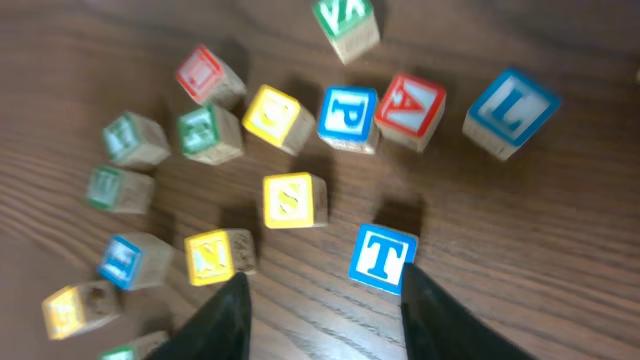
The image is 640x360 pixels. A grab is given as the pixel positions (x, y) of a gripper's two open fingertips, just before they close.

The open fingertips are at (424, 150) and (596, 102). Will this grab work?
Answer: No

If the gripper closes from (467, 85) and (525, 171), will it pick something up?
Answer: Yes

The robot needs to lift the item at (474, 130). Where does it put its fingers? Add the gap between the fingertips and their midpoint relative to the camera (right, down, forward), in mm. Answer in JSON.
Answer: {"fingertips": [[446, 160], [564, 82]], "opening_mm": 72, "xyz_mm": [104, -31, 179]}

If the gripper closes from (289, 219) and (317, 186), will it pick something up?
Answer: No

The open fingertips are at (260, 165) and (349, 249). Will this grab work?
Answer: Yes

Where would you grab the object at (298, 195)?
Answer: [[271, 242], [336, 162]]

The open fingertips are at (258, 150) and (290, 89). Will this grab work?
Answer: Yes

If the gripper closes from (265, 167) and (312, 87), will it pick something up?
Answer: Yes

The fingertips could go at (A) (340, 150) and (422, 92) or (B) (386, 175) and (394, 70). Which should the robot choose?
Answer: B

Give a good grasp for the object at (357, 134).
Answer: [[384, 76], [385, 169]]

